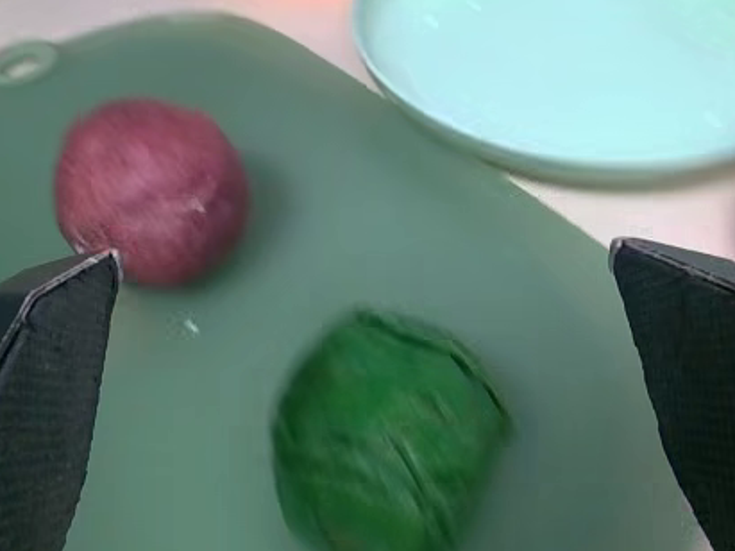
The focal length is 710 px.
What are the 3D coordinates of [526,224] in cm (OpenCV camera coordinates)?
(5.5, -1.8, 25.0)

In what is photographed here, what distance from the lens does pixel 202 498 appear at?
18.6 cm

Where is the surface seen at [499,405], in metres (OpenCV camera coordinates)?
(0.028, 0.028, 0.159)

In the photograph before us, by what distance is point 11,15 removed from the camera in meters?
0.348

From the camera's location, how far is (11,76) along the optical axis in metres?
0.311

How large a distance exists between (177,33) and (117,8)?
0.159 ft

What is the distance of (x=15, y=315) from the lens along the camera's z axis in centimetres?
6.7

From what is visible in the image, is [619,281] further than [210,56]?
No

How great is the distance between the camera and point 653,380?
0.095 m

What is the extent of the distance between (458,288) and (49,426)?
172 mm

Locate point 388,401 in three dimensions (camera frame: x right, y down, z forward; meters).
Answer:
(0.004, 0.026, 0.151)

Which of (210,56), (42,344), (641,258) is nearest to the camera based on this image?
(42,344)

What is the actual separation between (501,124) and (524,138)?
0.012m

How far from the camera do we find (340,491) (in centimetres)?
14.9

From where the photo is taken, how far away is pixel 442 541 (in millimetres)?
148

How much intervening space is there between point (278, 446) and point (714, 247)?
165 mm

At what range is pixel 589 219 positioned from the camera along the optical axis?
253 millimetres

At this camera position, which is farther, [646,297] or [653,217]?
[653,217]

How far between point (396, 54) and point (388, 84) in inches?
1.66

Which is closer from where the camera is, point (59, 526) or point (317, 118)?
point (59, 526)

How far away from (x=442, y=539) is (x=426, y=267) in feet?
0.347

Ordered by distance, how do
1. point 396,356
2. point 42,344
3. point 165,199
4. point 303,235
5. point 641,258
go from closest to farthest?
1. point 42,344
2. point 641,258
3. point 396,356
4. point 165,199
5. point 303,235

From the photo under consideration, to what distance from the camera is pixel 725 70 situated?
0.990 ft
